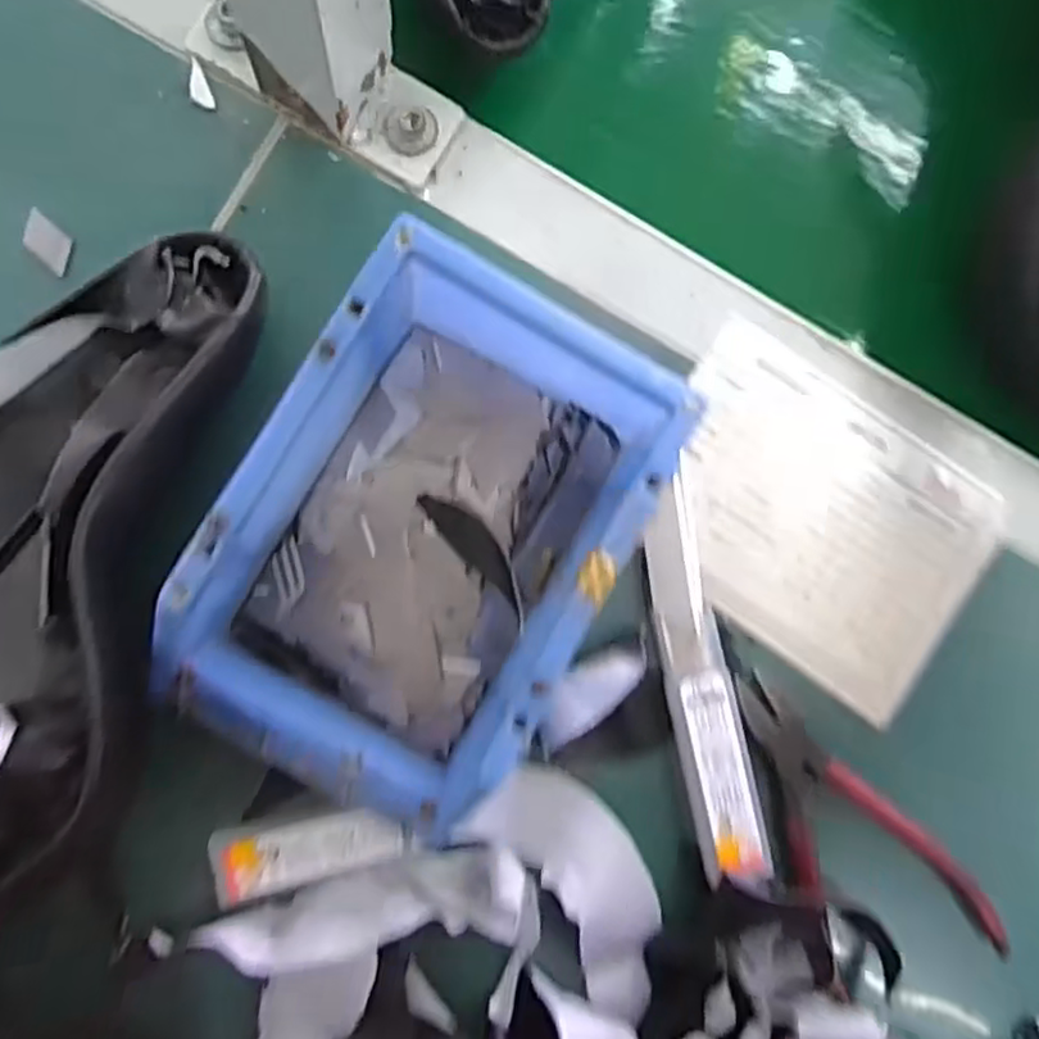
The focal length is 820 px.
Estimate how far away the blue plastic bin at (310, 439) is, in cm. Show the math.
Edges: (561, 308), (279, 770)
True span ≈ 18.9 cm
Span in the image = √((561 − 279)² + (770 − 308)²) = 541 px
Distance = focal length × true span ÷ span in the image = 820 × 18.9 ÷ 541 = 28.6 cm
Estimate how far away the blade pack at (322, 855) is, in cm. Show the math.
Edges: (214, 890), (407, 830)
True span ≈ 7.6 cm
Span in the image = √((407 − 214)² + (890 − 830)²) = 202 px
Distance = focal length × true span ÷ span in the image = 820 × 7.6 ÷ 202 = 30.9 cm
